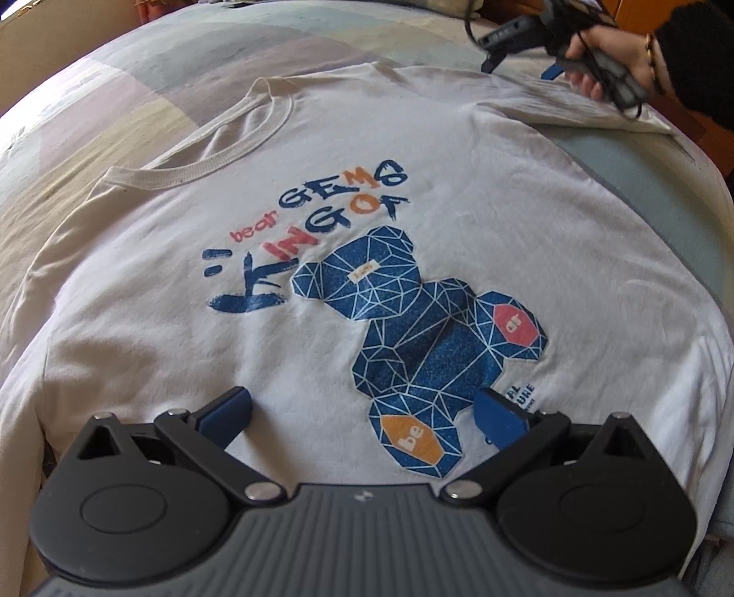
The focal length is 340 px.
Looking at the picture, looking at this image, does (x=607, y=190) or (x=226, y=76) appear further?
(x=226, y=76)

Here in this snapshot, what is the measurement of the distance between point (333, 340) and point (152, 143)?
256mm

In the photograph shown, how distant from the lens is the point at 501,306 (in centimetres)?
16.7

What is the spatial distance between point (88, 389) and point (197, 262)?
0.095 metres

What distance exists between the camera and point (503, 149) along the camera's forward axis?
9.26 inches

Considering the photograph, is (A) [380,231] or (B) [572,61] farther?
(B) [572,61]

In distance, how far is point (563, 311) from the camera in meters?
0.169

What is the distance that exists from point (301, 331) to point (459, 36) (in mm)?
560

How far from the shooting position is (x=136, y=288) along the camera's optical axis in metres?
0.165

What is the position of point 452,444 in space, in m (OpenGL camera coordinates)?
(0.038, -0.059, -0.134)

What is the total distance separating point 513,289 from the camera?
174 millimetres

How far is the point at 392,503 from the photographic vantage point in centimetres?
5.8

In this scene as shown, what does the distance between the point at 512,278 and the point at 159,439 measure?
180 millimetres

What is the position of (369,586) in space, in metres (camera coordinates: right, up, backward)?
(0.001, -0.041, -0.038)

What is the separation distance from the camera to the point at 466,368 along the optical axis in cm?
15.2

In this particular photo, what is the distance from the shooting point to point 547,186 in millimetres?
216

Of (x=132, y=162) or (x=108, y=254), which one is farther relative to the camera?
(x=132, y=162)
